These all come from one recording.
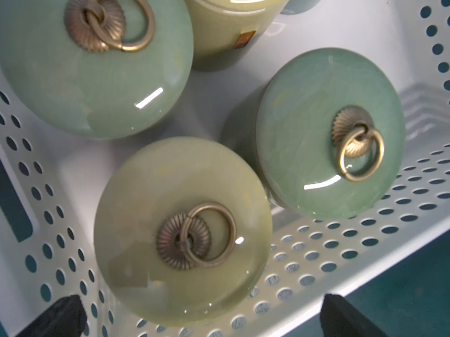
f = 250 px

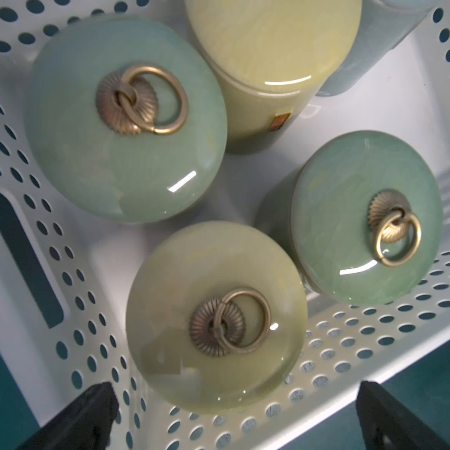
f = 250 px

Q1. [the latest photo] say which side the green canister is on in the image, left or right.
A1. right

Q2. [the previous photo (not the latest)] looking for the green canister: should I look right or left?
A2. right

